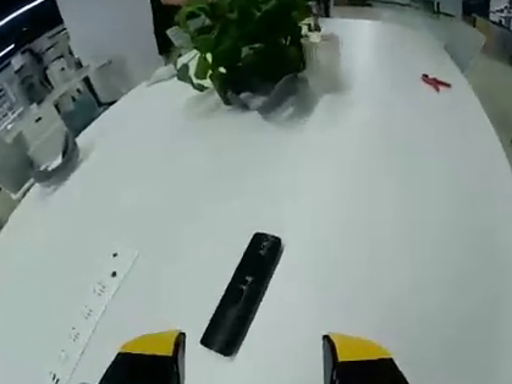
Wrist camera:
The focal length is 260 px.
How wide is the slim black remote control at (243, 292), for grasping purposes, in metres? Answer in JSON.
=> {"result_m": 0.043}
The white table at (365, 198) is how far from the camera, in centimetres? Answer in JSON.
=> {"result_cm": 33.5}
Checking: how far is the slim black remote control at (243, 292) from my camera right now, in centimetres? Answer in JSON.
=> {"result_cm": 27.6}
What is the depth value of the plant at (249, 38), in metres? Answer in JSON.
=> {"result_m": 0.447}
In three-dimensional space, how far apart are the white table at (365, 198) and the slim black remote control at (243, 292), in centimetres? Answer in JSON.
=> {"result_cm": 20.5}
